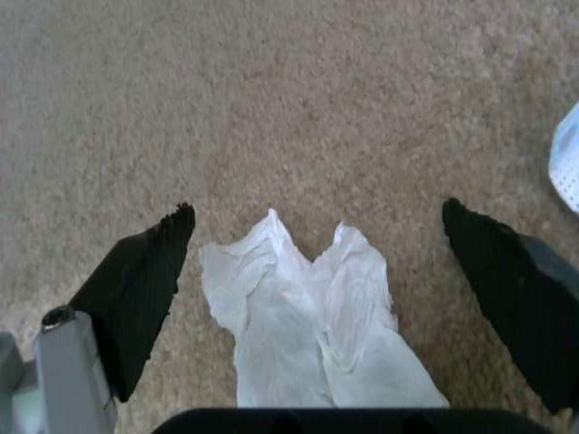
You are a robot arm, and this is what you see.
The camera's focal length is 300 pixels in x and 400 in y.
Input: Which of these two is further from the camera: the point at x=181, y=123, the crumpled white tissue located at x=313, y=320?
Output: point at x=181, y=123
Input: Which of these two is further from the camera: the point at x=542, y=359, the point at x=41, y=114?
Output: point at x=41, y=114
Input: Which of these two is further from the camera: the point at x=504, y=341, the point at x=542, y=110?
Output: point at x=542, y=110
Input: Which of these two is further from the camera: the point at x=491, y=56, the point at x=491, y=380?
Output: point at x=491, y=56
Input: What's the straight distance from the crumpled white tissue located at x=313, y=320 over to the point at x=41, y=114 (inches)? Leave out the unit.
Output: 9.2
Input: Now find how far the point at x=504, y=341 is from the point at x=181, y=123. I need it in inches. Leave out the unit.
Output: 6.7
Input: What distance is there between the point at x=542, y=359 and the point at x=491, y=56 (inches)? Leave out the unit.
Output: 3.9
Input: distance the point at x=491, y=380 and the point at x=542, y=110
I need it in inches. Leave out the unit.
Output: 3.3
